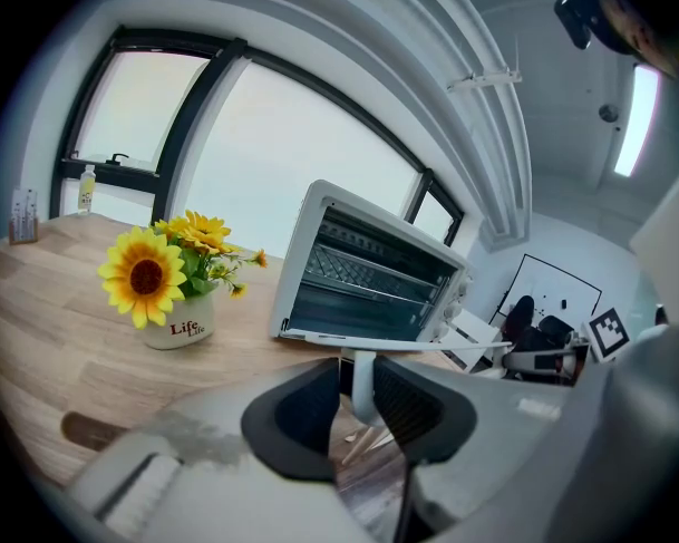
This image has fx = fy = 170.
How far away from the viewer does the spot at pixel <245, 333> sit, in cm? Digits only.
26.6
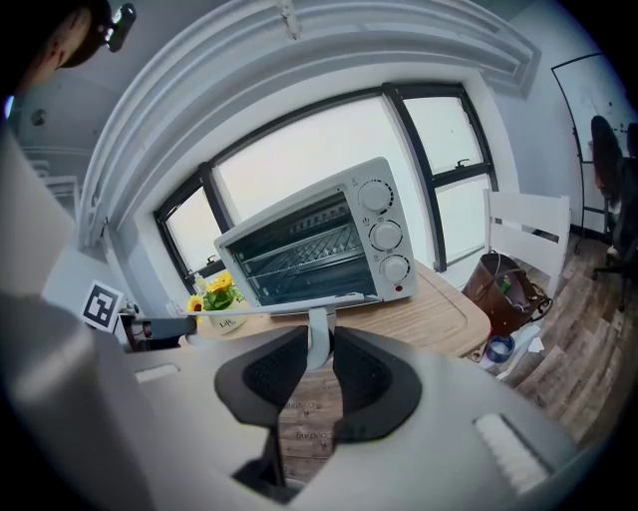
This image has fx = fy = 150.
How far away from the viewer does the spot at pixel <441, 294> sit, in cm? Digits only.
24.7
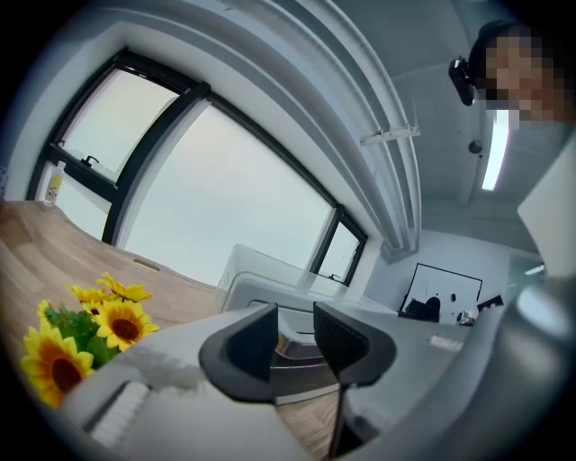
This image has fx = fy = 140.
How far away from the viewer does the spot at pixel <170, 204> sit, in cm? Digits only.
67.6
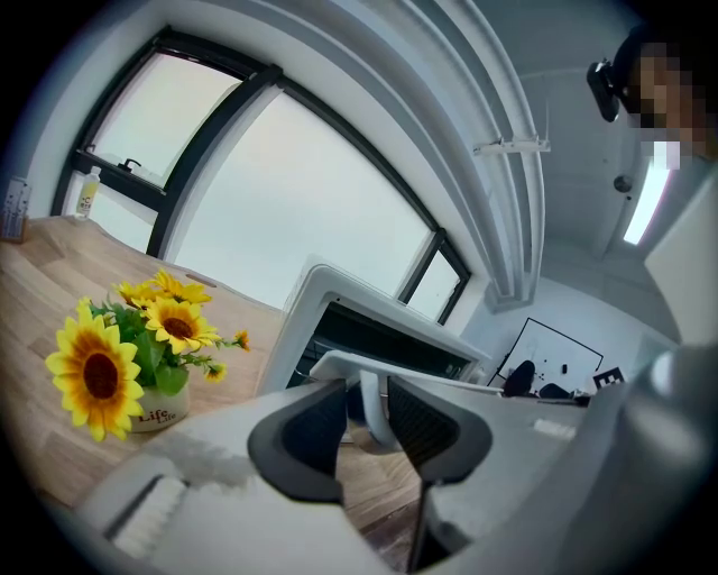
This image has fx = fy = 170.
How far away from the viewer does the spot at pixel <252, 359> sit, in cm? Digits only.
32.8
